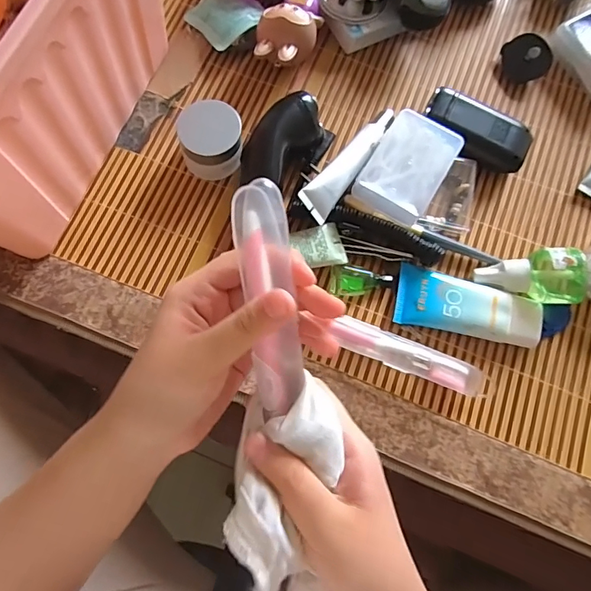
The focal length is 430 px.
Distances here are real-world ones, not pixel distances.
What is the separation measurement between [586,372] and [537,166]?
0.610ft

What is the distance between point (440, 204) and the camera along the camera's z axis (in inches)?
15.91

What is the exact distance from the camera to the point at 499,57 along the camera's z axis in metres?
0.43

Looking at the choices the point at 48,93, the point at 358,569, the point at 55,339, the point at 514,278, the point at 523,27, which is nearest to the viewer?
the point at 358,569

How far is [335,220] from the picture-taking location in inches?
14.45

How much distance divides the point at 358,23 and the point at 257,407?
36.6 centimetres

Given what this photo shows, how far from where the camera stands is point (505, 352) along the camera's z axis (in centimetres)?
38.2

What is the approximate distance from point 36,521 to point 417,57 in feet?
1.61

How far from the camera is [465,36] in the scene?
43.8cm

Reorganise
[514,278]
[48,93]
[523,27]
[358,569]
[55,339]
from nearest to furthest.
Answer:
[358,569] → [48,93] → [55,339] → [514,278] → [523,27]

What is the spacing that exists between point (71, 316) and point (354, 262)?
9.49 inches

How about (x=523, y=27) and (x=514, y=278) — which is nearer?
(x=514, y=278)

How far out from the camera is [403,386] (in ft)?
1.20

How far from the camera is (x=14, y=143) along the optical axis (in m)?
0.25

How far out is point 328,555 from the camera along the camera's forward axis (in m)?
0.23

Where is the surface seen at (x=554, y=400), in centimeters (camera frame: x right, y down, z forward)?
(20.6, 8.3, 37.6)

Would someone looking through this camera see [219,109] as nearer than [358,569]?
No

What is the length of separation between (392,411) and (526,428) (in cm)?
10.7

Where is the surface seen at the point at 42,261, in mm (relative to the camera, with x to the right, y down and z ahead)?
(-215, -29, 349)

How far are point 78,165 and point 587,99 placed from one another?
0.48 m

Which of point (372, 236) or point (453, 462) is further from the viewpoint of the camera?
point (372, 236)

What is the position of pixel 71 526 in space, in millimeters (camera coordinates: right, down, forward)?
(-125, 127, 239)

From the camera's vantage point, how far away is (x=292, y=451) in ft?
0.75
